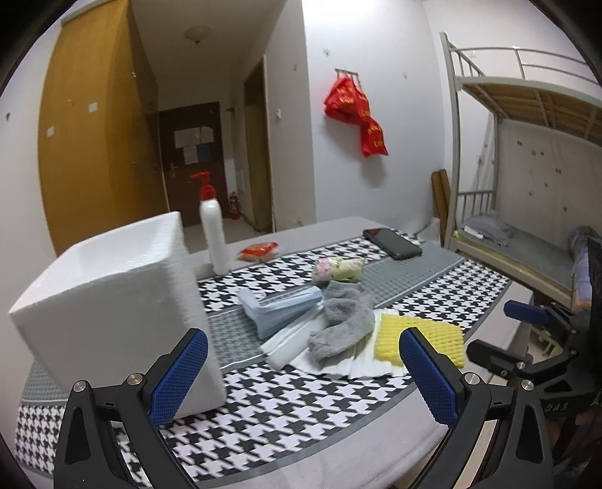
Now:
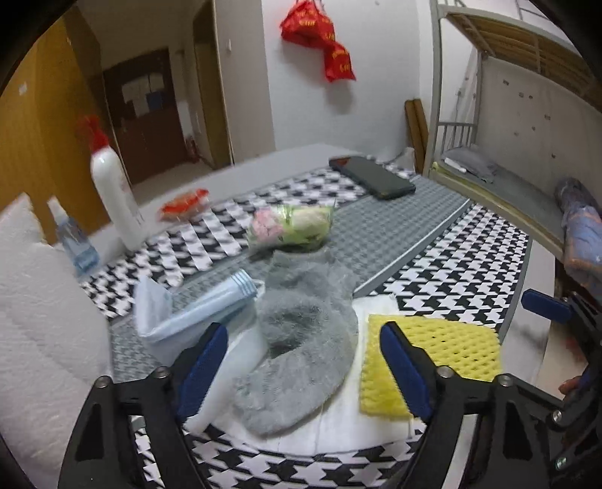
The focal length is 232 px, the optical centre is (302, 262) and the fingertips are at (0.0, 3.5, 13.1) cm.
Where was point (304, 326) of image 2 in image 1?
[347, 313]
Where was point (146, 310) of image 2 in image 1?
[255, 300]
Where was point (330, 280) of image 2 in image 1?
[361, 298]
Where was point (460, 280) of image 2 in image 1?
[443, 305]
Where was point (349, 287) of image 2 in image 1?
[371, 303]
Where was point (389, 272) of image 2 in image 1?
[396, 299]
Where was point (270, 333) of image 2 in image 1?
[329, 314]
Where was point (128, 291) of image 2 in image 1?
[220, 298]
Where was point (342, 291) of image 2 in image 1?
[367, 304]
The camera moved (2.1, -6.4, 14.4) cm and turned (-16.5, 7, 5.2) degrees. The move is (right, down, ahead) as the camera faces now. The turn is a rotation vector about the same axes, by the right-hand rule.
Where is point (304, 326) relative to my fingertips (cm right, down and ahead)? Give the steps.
In image 1: (347, 313)
Lens distortion: small
Corrected for the turn = (347, 313) rotated by (16.5, -7, -5.2) degrees = (319, 242)
Parallax in y = 242 - 326 = -84 px
Pixels from centre = 242 - 262 = -20 px
Depth = (focal length × move down - pixels from centre × move ahead) / parallax = (232 × (-6.4) - (-20) × 14.4) / (-84) = (-1484.8 - (-288)) / (-84) = -1196.8 / (-84) = 14.2 cm
Right of the camera ≈ 0.1 cm
Down from the camera ≈ 4.1 cm
From the fingertips = (right, down, depth) - fingertips = (0.1, 4.1, 14.2) - (0.0, 3.5, 13.1) = (0.1, 0.6, 1.1) cm
Between the fingers? maybe
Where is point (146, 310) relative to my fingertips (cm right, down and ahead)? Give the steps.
In image 1: (255, 300)
Lens distortion: too large to triangulate
Depth by eye ≈ 14.1 cm
Right of the camera ≈ -11.6 cm
Down from the camera ≈ 3.6 cm
From the fingertips = (right, down, depth) - fingertips = (-11.6, 3.6, 14.1) - (0.0, 3.5, 13.1) = (-11.6, 0.1, 1.0) cm
Between the fingers? no
